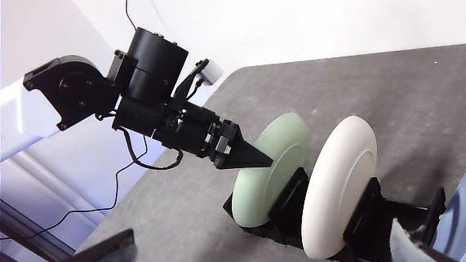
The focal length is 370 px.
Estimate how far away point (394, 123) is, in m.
0.688
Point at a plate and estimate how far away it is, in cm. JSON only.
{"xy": [345, 165], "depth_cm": 39.5}
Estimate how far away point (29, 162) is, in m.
1.283
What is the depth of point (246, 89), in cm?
106.8
